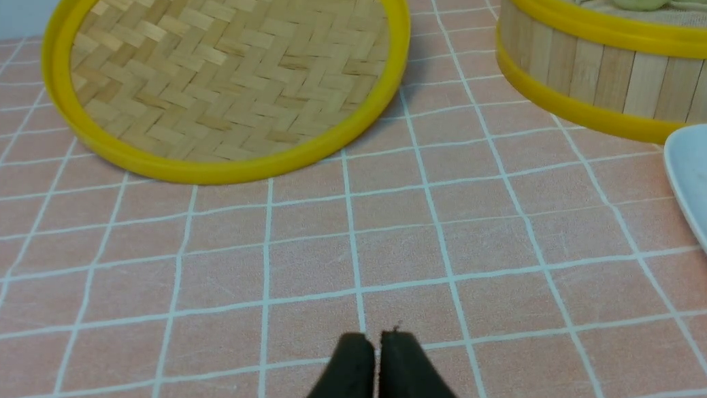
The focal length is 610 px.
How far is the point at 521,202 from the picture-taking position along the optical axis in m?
0.354

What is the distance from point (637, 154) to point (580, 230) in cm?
7.9

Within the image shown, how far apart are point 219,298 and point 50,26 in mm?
261

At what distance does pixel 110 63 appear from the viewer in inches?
17.86

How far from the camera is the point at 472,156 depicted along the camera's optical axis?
39.2cm

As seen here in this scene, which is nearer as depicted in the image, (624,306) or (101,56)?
(624,306)

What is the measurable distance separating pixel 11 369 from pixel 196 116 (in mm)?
205

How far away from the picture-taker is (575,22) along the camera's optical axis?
37.4 cm

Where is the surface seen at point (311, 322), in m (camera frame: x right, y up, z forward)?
(-0.021, -0.061, 0.301)

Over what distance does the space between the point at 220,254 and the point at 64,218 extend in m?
0.110

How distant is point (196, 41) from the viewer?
0.478 meters

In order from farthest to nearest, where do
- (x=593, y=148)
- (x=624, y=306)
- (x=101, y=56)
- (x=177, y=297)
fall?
(x=101, y=56), (x=593, y=148), (x=177, y=297), (x=624, y=306)

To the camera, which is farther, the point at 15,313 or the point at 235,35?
the point at 235,35

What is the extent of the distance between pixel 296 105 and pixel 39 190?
178mm

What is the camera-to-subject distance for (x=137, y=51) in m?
0.464

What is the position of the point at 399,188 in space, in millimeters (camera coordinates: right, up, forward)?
(28, 7, 375)

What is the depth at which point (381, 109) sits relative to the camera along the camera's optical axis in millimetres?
422

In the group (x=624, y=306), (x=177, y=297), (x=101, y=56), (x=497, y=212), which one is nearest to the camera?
(x=624, y=306)

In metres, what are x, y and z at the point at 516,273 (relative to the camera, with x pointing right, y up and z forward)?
(0.084, -0.038, 0.313)

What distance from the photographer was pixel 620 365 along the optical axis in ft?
0.874

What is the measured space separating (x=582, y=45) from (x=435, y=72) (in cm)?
12.6

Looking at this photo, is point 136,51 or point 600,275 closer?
point 600,275

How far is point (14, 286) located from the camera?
33.8 cm
